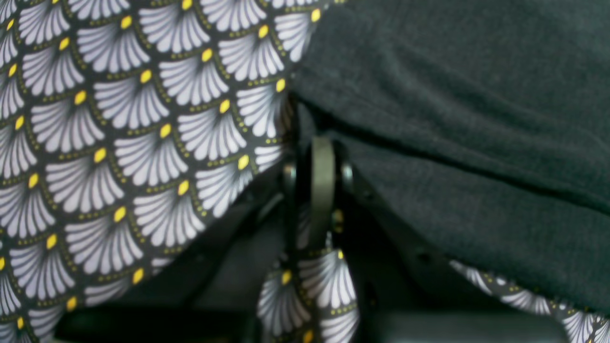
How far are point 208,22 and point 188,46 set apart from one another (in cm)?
1.5

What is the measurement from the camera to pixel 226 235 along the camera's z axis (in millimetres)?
67

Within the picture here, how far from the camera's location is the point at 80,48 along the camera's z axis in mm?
113

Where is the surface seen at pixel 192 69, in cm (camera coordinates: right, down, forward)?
(-5.3, -4.7, 11.7)

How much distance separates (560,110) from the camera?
135 mm

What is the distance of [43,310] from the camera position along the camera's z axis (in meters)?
0.101

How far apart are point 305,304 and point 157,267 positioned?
0.064 metres

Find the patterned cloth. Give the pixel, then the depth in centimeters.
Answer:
(119, 142), 11.0 centimeters

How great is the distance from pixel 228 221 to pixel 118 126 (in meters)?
0.080

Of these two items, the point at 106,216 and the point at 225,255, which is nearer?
the point at 225,255

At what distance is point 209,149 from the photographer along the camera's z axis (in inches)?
4.47

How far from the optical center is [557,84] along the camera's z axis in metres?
0.137

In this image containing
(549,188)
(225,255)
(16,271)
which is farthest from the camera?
(549,188)

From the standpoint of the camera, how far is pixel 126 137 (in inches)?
4.37

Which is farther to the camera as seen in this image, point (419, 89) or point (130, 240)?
point (419, 89)

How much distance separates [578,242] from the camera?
4.99 inches

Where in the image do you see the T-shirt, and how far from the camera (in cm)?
[452,119], 12.7 cm

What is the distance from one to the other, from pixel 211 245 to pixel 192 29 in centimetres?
10.5

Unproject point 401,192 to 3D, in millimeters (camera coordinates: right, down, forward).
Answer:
(41, 8, 117)
